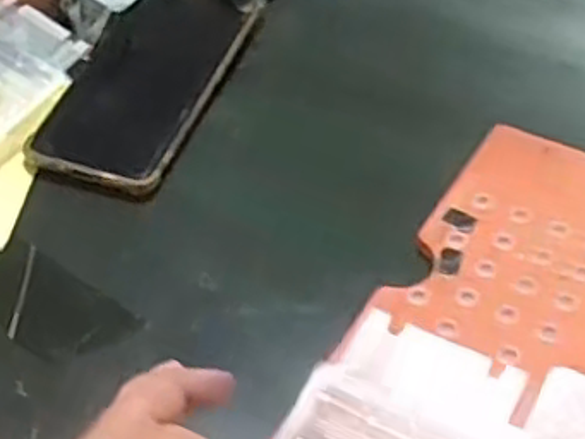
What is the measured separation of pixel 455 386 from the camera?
0.337 m

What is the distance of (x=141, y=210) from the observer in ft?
1.571

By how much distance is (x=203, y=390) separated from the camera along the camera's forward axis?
1.146ft

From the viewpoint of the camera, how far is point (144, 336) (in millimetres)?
424

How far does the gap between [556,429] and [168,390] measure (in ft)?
0.441

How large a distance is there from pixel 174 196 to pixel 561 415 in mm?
232

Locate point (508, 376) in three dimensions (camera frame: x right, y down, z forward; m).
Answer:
(0.075, 0.055, 0.338)

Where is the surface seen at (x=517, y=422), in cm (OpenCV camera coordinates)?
(7.6, 7.0, 32.7)

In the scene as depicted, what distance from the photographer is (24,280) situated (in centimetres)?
45.3

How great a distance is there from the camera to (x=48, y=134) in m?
0.500

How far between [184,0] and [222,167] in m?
0.121

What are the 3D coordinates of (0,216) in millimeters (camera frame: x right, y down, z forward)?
(-148, -1, 476)

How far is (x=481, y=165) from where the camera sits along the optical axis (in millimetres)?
477

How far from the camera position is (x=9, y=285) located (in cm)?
45.3

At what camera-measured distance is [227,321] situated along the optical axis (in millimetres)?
429
